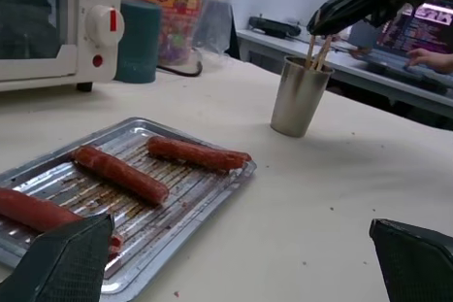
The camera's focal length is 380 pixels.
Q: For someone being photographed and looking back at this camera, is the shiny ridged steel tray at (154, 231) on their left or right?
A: right
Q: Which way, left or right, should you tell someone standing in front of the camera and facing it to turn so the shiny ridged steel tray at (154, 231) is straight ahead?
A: right
